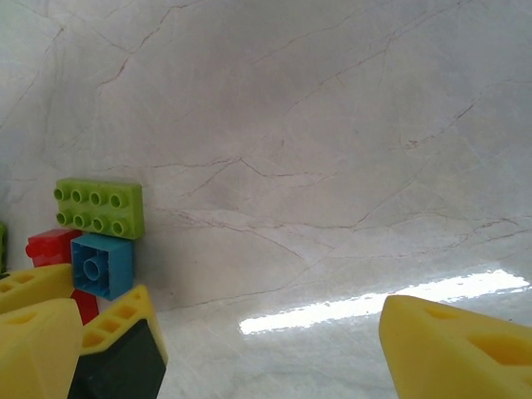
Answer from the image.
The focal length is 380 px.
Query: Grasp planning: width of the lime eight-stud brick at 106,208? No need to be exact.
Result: Just about 31 millimeters.
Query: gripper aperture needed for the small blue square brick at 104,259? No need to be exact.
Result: About 36 millimeters, judging by the image.
